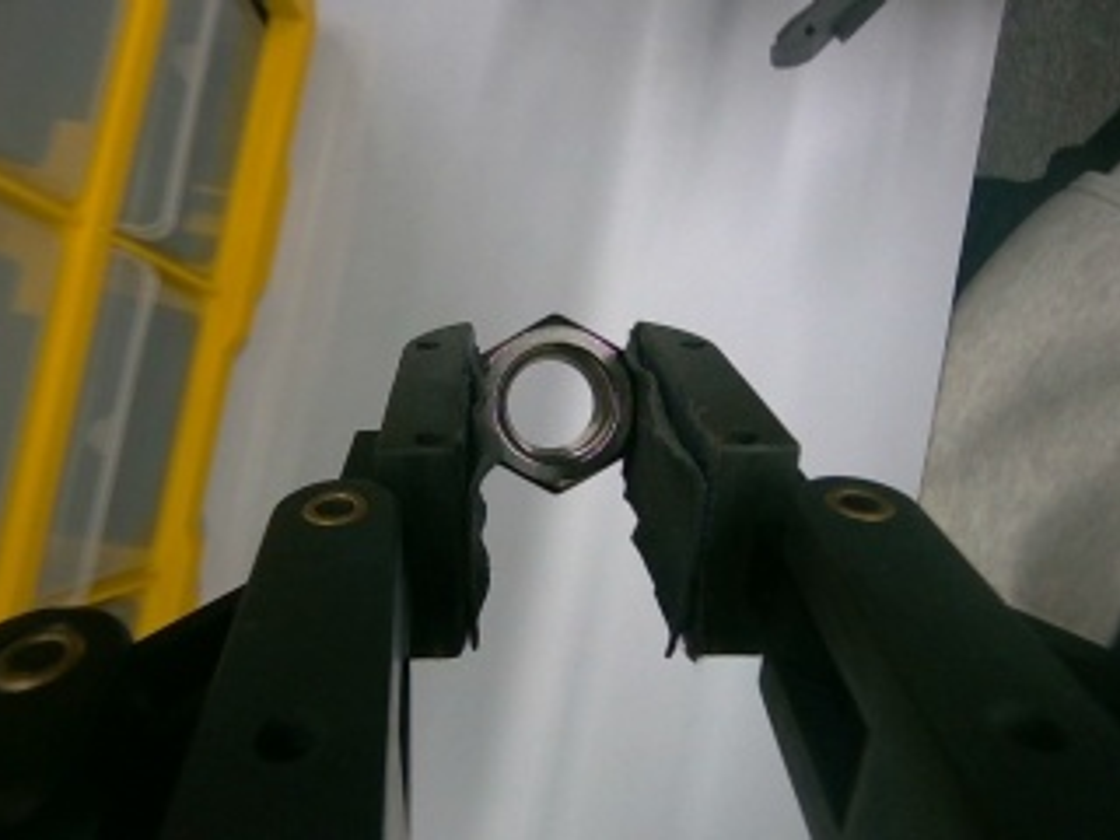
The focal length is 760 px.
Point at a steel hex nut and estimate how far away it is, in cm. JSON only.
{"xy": [558, 467], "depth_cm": 9.9}
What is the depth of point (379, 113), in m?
0.343
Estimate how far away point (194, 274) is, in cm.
29.5
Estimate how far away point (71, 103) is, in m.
0.211
